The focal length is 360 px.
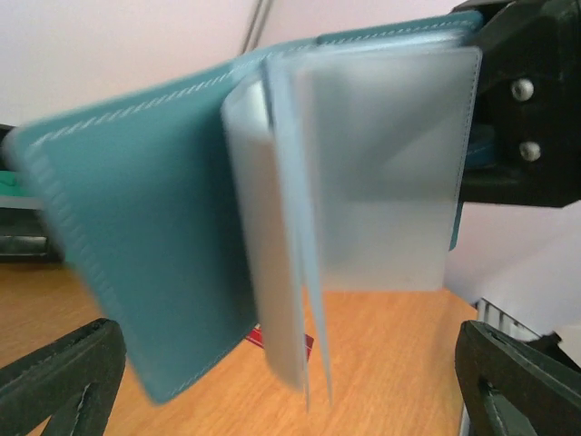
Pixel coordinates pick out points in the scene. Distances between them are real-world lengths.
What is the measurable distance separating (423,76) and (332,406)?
14.61 inches

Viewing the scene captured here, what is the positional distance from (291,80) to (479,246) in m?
0.693

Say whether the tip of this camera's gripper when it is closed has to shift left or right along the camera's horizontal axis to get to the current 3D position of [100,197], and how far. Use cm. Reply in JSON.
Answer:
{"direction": "left", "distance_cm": 4.7}

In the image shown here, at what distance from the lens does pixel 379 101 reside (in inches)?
4.36

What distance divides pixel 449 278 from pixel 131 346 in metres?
0.732

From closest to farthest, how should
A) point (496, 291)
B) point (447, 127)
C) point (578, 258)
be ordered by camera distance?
point (447, 127) → point (578, 258) → point (496, 291)

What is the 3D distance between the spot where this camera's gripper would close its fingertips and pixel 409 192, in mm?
67

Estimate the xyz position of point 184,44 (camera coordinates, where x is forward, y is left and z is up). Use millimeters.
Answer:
(694, 202, 337)

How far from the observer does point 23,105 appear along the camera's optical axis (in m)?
0.530

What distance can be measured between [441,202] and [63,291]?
384mm

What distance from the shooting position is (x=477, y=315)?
2.165 ft

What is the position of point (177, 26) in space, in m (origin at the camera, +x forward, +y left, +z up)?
(0.659, 0.206, 0.352)

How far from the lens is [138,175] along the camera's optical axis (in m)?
0.094

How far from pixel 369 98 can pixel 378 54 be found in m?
0.013

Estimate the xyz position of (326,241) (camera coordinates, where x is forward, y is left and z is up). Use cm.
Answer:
(14.4, -1.6, -1.0)

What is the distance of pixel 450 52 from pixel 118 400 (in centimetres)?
34.7

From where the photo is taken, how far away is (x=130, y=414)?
0.298 m

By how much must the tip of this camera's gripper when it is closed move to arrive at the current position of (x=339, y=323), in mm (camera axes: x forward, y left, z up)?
(396, -71, -116)

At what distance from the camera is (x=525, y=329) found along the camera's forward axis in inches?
26.90

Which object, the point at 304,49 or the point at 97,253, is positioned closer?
the point at 97,253

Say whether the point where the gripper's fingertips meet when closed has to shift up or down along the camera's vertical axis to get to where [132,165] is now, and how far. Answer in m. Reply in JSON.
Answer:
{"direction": "up", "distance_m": 0.047}

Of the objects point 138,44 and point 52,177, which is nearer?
point 52,177

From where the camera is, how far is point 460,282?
72.5 cm

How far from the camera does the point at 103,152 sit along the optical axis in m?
0.084

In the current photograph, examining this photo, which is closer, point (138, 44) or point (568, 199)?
point (568, 199)

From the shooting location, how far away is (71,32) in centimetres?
52.2

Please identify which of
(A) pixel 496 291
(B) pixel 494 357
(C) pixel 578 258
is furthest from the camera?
(A) pixel 496 291
